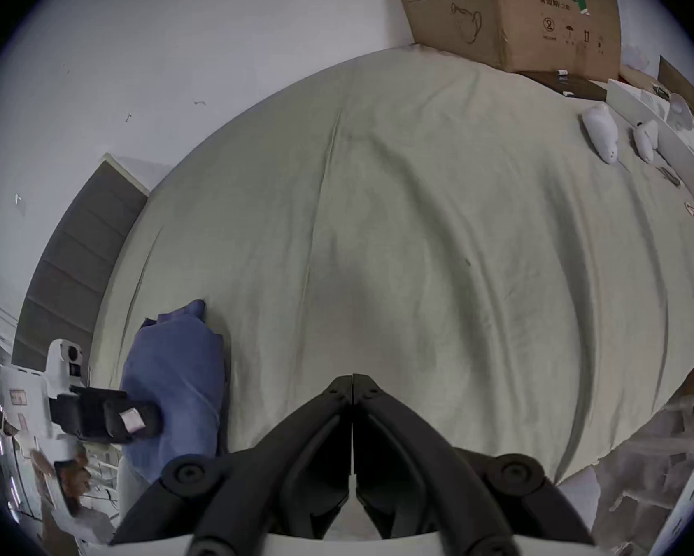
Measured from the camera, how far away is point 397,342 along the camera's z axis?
15.7 centimetres

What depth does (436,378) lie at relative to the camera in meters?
0.135

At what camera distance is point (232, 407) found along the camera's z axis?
18.0cm

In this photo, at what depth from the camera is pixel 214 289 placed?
262 mm

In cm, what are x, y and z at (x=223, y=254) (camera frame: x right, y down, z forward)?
(-16.5, -3.1, 28.6)

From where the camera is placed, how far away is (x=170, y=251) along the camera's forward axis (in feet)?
1.255

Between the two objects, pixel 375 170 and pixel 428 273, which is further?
pixel 375 170

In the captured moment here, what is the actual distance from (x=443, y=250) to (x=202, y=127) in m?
1.167

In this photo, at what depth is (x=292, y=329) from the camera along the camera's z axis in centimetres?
19.3

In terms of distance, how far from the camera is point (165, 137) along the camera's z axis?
757mm

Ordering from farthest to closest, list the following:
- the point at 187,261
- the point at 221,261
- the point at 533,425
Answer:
1. the point at 187,261
2. the point at 221,261
3. the point at 533,425

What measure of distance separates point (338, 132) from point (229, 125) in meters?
0.722

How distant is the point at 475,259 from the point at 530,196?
97 millimetres

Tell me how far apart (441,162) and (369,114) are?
0.190 m

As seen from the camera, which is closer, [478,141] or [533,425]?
[533,425]

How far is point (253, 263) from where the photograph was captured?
252 millimetres

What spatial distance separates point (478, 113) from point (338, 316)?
1.094 feet

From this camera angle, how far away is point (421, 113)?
28.1cm

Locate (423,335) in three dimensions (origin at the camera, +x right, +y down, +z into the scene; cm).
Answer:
(5.2, 3.9, 15.2)

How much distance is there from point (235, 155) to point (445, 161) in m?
0.479

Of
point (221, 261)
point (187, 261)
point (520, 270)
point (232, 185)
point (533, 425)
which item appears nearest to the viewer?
point (533, 425)

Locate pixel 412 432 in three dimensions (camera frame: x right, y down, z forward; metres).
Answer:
(0.020, 0.047, 0.060)

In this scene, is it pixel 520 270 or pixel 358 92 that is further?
pixel 358 92
